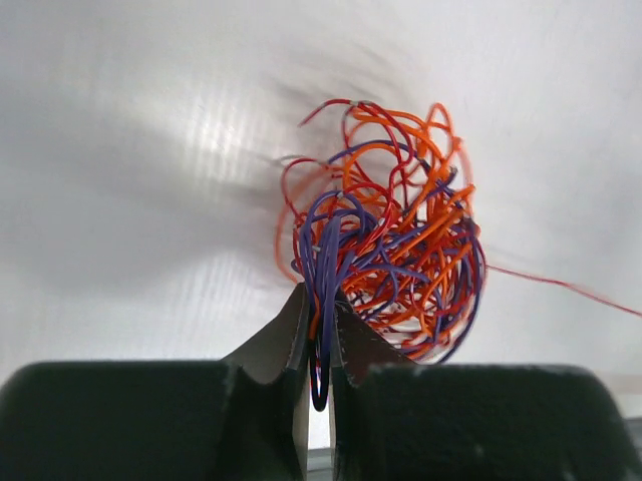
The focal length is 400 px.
How far is the surface at column 374, row 85 from where the picture was taken?
Answer: 17.9 cm
how far is the surface at column 283, row 310 from the surface at column 60, row 146 in real life
Answer: 9.9 cm
Is the surface at column 287, row 164 located more distant from the camera compared to the surface at column 60, row 146? Yes or no?
Answer: Yes
Am I right that the surface at column 349, row 18 is closer to the camera than the surface at column 504, row 118, or not? Yes or no?
Answer: Yes
What's the camera depth reading for the surface at column 262, row 146?
Answer: 16.7 cm
What is the distance between the camera and the surface at column 283, row 310?
Answer: 11.4 cm
